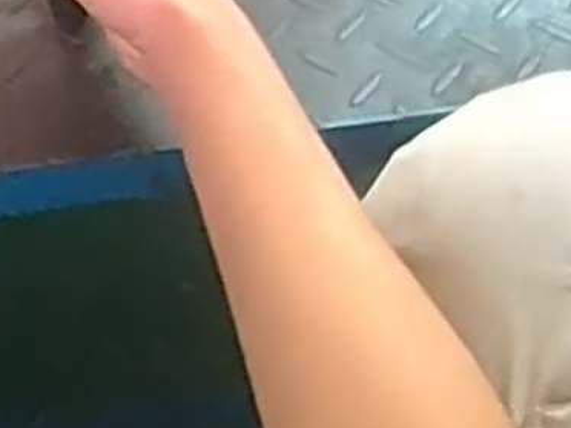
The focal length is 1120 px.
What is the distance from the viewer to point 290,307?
0.394 m

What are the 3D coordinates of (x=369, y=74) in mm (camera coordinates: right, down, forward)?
(39, -66, 523)

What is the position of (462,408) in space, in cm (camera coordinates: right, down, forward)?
(5.8, 6.3, 37.0)

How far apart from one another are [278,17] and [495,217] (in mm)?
177

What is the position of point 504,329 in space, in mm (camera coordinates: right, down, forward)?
(78, 41, 404)

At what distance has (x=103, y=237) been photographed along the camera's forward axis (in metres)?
0.930

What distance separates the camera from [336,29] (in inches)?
21.08

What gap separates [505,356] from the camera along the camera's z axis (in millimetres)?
404

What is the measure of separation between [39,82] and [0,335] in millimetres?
432

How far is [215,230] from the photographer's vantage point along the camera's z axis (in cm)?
43.0

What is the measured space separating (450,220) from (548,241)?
40mm

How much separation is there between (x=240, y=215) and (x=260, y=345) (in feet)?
0.155

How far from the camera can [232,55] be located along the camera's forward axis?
1.389 ft

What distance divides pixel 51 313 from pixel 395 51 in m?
0.488

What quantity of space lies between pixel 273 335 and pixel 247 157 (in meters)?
0.066

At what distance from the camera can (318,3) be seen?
54.2 centimetres

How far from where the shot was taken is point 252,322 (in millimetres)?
407

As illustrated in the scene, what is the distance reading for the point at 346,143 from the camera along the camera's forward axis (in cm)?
50.6
